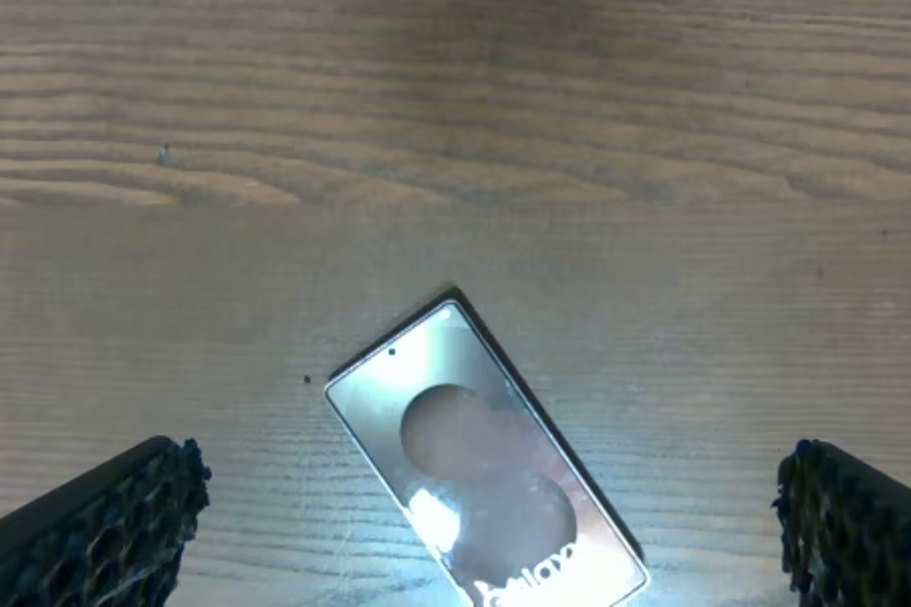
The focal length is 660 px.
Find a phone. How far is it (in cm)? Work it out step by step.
Location: (521, 535)
Edges: (414, 529), (555, 432)
Size in the image = √((555 − 414)² + (529 − 432)²) = 171 px
Real size ≈ 8.0 cm
Depth = focal length × real size ÷ size in the image = 660 × 8.0 ÷ 171 = 30.9 cm
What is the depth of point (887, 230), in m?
0.32
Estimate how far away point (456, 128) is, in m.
0.32
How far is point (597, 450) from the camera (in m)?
0.32
